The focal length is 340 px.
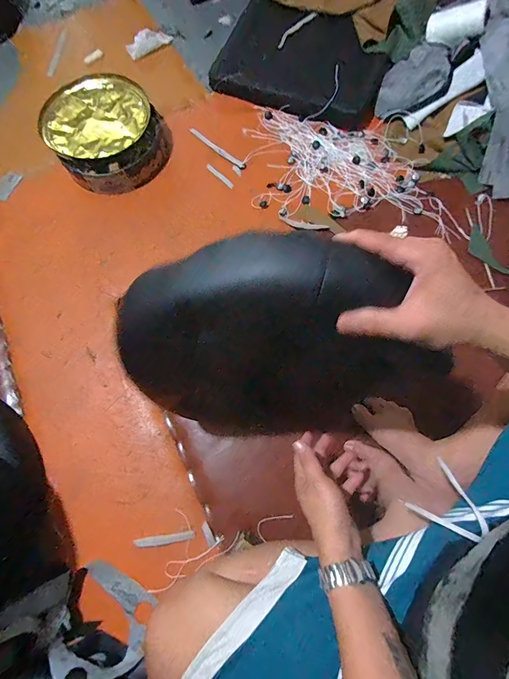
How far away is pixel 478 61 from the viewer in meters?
0.776

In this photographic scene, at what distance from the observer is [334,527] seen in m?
0.386

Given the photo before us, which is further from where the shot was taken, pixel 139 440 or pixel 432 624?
pixel 139 440

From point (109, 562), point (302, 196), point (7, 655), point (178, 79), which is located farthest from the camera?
point (178, 79)

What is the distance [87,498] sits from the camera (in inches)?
24.53

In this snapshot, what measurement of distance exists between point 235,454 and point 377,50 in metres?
1.020

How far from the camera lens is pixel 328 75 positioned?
0.890 metres

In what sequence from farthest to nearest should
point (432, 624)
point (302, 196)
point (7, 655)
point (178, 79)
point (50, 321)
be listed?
1. point (178, 79)
2. point (302, 196)
3. point (50, 321)
4. point (7, 655)
5. point (432, 624)

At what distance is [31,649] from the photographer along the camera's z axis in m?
0.502

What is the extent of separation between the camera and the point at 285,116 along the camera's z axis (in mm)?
874

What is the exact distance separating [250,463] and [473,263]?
0.646 meters

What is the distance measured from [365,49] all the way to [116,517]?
47.29 inches

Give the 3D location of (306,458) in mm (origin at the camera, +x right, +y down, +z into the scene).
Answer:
(67, 154, 438)

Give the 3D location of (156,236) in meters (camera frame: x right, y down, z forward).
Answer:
(-0.231, -0.243, 0.798)

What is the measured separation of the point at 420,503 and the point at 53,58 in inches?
55.39

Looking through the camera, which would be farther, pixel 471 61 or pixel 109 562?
pixel 471 61

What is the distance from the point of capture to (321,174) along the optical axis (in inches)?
32.46

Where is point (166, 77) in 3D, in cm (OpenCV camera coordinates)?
(-24.3, -71.8, 93.1)

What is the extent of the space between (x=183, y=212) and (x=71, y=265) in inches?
11.33

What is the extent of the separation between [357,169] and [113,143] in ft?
1.903

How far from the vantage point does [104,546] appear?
1.967 ft

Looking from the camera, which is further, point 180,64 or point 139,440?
point 180,64

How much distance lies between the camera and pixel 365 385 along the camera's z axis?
0.654m
